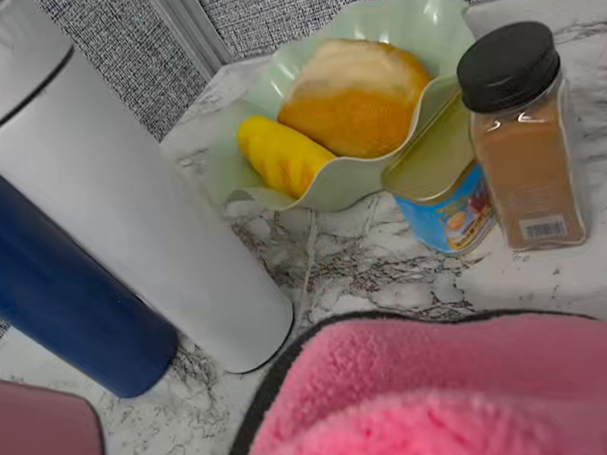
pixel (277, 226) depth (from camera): 0.446 metres
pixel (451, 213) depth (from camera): 0.291 metres
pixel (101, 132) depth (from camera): 0.256 metres
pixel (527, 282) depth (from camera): 0.275 metres
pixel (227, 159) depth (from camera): 0.443 metres
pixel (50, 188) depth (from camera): 0.254 metres
